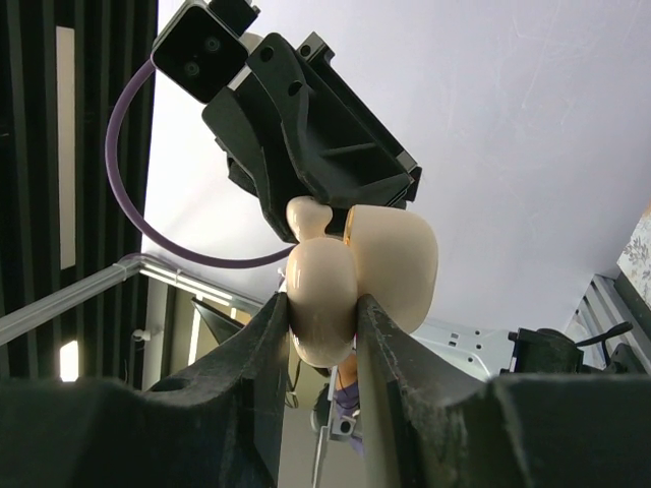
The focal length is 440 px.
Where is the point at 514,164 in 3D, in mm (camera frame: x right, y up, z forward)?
(312, 132, 727)

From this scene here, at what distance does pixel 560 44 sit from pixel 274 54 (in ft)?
2.019

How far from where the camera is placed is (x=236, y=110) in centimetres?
21.9

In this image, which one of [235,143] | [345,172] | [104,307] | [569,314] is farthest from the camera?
[104,307]

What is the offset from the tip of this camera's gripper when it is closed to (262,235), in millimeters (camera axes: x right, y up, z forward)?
(-130, 38, 770)

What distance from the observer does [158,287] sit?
9.944ft

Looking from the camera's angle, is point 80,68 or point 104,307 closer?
point 80,68

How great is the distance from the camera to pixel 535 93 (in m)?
0.684

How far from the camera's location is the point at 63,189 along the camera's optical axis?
236.3 centimetres

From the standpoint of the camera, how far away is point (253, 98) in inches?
9.16

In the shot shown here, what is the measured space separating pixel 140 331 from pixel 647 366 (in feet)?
10.207

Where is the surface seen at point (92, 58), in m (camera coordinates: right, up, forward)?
(-1.225, 0.973, 2.295)

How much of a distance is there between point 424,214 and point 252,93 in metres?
0.610

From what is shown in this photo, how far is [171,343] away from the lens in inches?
128.99

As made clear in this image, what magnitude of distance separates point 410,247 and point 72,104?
2.567 meters

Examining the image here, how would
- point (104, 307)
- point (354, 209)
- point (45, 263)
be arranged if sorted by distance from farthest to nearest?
point (104, 307) → point (45, 263) → point (354, 209)

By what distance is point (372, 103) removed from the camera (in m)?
0.769

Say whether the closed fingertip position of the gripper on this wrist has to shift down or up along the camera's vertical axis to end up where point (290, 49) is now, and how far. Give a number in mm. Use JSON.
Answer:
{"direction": "up", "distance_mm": 114}

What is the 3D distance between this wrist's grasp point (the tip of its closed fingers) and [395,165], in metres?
0.088

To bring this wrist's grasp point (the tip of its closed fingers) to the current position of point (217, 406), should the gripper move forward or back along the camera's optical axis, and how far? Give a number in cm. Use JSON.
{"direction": "back", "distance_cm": 9.4}

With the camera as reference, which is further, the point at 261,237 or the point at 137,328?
the point at 137,328

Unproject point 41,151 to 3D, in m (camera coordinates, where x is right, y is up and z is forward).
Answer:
(-1.418, 0.459, 2.178)

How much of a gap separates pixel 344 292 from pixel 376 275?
18 mm

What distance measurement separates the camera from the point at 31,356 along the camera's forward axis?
7.752 ft

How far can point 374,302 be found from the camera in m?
0.132

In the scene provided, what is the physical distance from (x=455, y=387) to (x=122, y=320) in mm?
3228

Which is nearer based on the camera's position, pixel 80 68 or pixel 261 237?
pixel 261 237
